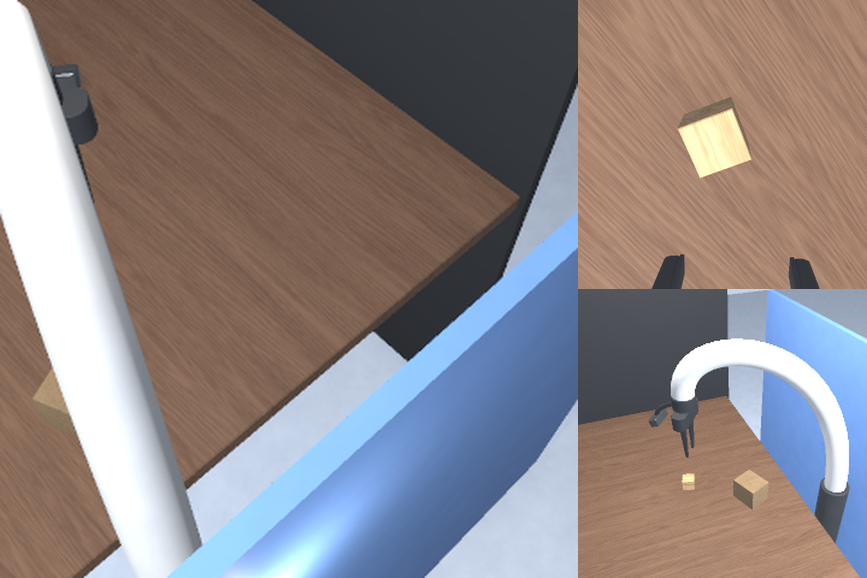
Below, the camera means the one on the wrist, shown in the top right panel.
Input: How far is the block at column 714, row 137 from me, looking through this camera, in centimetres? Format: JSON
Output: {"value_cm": 21.3}
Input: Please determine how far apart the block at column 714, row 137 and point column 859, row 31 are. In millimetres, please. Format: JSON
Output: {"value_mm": 125}
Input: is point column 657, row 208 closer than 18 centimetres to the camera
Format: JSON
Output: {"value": false}
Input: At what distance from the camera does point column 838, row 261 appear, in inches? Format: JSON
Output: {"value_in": 11.5}
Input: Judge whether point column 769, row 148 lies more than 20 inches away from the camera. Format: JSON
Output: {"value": false}
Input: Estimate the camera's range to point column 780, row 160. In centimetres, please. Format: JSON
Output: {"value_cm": 25.8}
